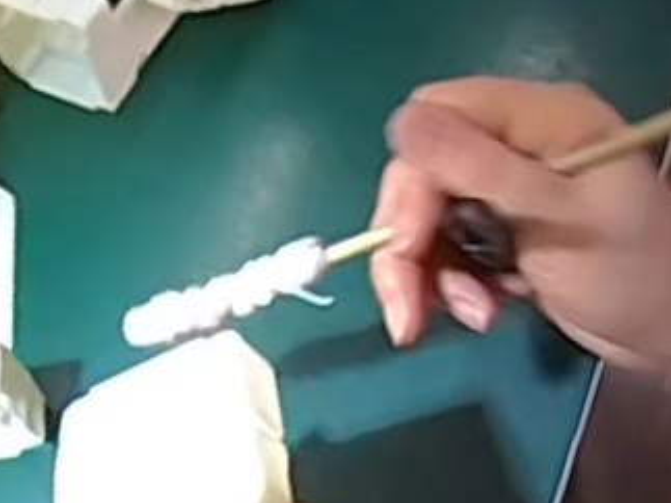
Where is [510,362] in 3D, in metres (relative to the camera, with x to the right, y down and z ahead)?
(0.061, 0.038, 0.443)

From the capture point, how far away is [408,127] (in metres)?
0.352

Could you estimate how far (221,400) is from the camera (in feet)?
1.080

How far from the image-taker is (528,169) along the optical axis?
0.355 meters

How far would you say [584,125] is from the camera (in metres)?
0.359

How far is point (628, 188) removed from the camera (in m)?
0.363

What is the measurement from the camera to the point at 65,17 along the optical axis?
0.485m

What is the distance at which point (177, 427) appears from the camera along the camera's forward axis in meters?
0.332

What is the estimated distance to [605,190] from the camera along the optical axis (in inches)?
14.14

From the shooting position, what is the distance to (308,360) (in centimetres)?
45.6
